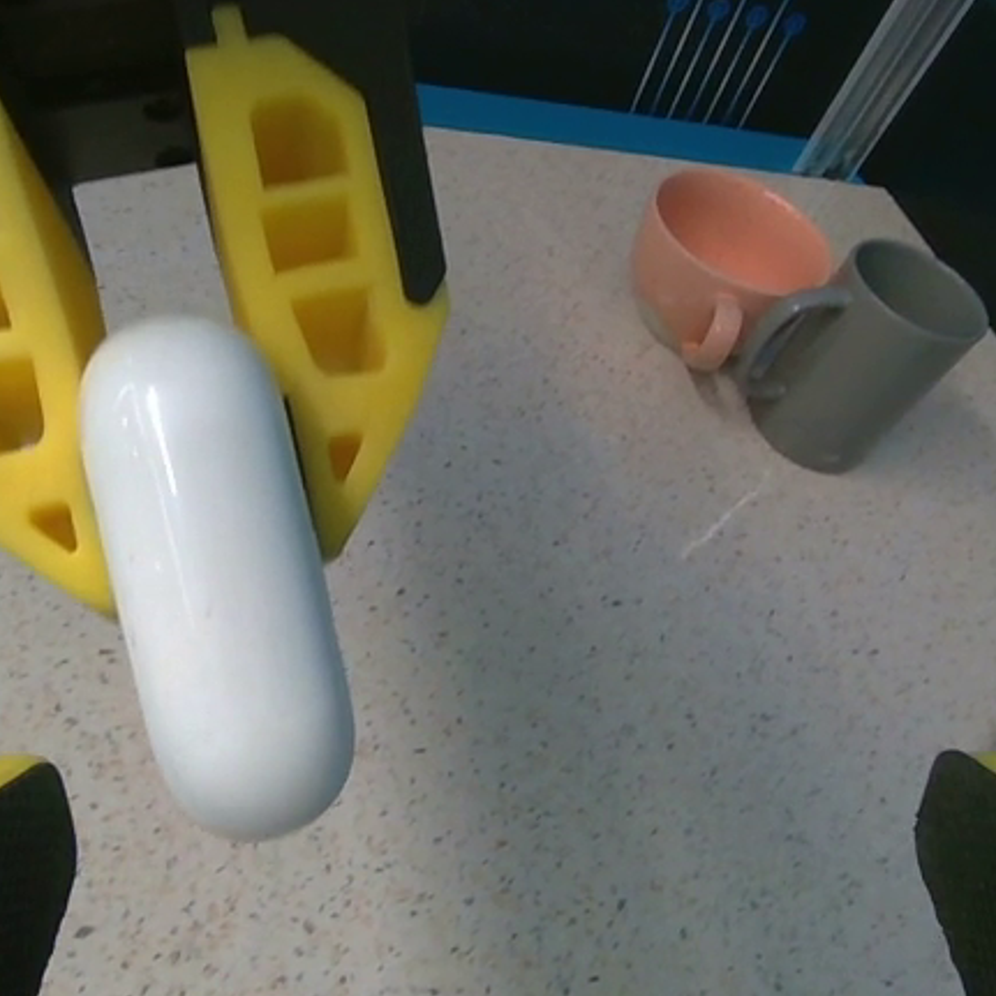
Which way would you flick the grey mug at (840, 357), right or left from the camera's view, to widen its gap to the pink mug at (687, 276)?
right
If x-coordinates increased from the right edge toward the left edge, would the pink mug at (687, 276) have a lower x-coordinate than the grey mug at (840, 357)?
no
